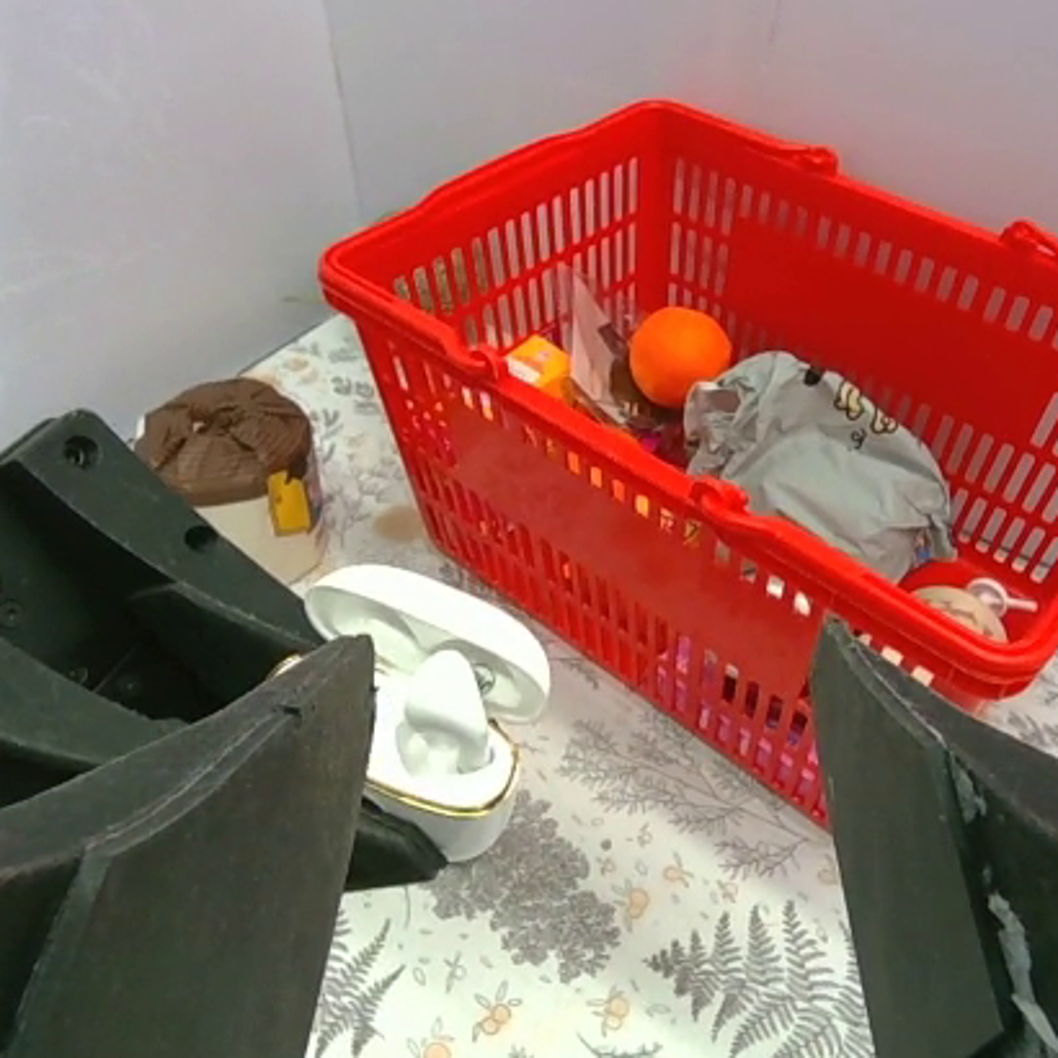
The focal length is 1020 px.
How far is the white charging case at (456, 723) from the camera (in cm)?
20.0
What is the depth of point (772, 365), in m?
0.611
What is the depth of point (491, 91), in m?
0.827
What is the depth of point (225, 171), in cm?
86.0
